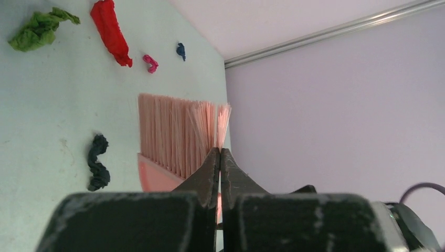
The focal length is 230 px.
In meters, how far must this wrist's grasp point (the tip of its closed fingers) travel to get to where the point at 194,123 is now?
0.030

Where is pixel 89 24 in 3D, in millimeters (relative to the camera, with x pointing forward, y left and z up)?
(393, 235, 181)

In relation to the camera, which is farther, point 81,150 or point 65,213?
point 81,150

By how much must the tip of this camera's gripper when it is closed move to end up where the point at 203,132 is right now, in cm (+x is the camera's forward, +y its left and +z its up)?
(0.5, 1.3, 1.4)

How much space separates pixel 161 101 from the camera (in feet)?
0.596

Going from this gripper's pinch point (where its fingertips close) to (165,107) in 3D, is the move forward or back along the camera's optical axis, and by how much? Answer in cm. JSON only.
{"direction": "forward", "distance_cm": 2.9}

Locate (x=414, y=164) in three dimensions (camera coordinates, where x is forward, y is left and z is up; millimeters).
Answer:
(663, -564, -110)

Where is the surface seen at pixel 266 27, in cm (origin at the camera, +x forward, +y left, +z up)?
(77.7, -14.9, 34.4)

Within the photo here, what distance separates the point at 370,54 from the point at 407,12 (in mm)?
165

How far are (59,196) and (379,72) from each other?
903mm

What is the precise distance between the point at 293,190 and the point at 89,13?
751 millimetres

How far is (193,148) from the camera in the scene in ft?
0.531

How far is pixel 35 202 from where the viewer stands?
28.0 cm

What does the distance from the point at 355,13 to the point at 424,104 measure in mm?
359

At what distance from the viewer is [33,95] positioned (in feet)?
0.972

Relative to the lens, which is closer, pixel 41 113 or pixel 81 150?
pixel 41 113

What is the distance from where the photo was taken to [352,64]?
781 millimetres

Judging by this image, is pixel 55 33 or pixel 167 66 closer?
pixel 55 33

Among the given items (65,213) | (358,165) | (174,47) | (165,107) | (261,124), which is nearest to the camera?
(65,213)

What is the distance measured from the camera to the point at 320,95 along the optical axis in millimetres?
808

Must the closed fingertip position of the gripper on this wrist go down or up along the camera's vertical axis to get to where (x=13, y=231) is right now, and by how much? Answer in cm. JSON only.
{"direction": "down", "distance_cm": 10.2}

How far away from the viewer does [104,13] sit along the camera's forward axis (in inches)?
15.42

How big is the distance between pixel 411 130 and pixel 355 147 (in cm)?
16.3

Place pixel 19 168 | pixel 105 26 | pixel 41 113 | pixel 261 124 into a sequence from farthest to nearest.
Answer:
1. pixel 261 124
2. pixel 105 26
3. pixel 41 113
4. pixel 19 168

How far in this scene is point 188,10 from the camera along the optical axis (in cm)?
67.7

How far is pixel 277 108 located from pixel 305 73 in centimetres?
16.7

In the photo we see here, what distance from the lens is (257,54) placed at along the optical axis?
925 mm
